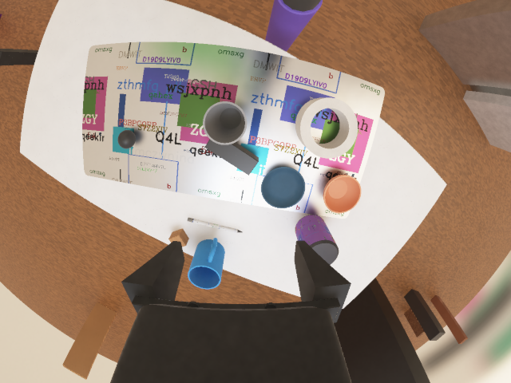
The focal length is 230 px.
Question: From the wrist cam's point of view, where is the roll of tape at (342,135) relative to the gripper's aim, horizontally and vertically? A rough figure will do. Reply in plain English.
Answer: Move the gripper 19 cm to the right and 4 cm up.

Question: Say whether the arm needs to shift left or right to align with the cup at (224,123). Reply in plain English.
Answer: Hmm, left.

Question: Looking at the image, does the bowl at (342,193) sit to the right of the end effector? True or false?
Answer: true

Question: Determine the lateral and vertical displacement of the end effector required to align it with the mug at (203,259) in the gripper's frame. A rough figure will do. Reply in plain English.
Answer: About 10 cm to the left and 22 cm down.

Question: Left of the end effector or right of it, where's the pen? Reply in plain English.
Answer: The answer is left.

